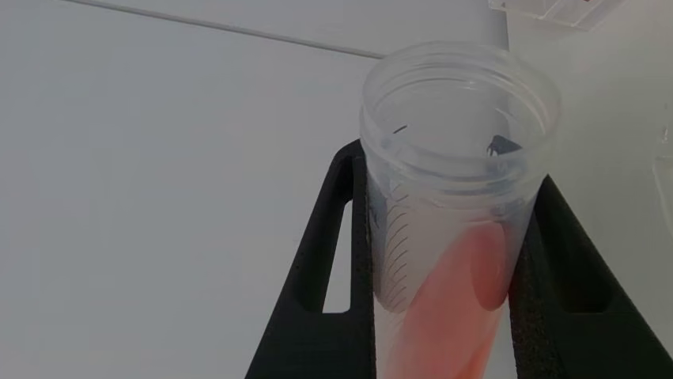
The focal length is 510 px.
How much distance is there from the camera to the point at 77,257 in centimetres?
32.3

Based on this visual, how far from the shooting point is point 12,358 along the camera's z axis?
0.986ft

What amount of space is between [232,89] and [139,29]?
78 millimetres

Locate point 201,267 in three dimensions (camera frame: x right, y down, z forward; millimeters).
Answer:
(-84, 48, 332)

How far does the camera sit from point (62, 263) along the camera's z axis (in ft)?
1.052

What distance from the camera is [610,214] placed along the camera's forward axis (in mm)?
313

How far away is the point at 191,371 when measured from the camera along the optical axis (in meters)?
0.312

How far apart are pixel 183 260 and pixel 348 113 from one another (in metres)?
0.156

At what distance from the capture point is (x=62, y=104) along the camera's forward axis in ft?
1.156

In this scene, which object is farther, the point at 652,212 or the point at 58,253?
the point at 58,253

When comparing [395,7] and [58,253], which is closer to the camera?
[58,253]

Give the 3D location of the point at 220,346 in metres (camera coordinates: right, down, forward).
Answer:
(-0.069, 0.095, 0.320)

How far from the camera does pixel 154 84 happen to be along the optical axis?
0.364 metres

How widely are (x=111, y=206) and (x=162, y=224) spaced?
0.033 meters

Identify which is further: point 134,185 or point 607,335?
point 134,185

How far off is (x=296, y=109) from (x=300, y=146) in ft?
0.096

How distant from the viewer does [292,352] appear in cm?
7.3
